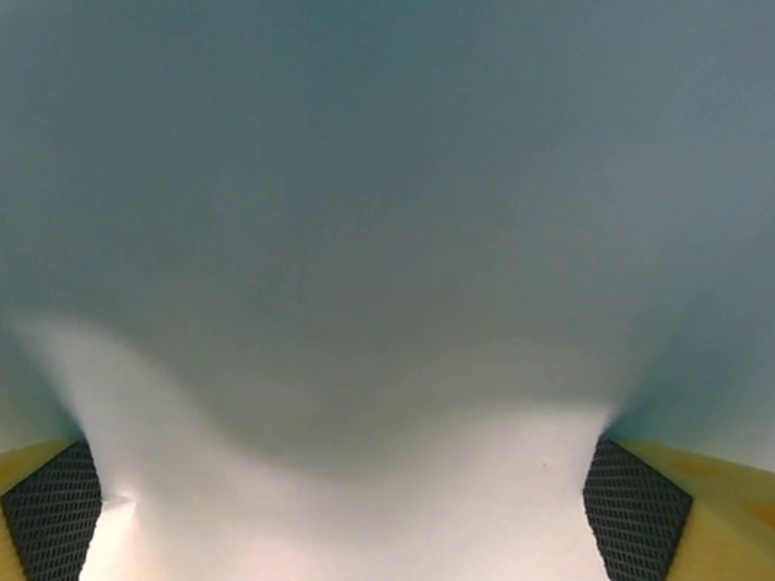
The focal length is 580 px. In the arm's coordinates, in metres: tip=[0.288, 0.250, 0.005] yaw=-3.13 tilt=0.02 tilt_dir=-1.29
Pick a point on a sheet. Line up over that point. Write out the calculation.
Sheet: pixel (332, 188)
Spot straight below the gripper: (342, 467)
Gap right in the picture ≈ -0.001 m
Gap up in the picture ≈ 0.048 m
Picture right, in the arm's axes = (cos(yaw), sin(yaw)) = (cos(-3.13), sin(-3.13)) = (-1.000, -0.012)
Picture up, in the arm's axes = (-sin(yaw), cos(yaw)) = (0.012, -1.000)
Move = gap right × picture right + gap up × picture up = -0.001 × (-1.000, -0.012) + 0.048 × (0.012, -1.000) = (0.002, -0.048) m
Goal = tip + move = (0.288, 0.250) + (0.002, -0.048) = (0.290, 0.202) m
Distance to move = √(0.002² + (-0.048)²) = 0.048 m
Lined up before the move (within 0.02 m)? 0.048 ≥ 0.02, so no
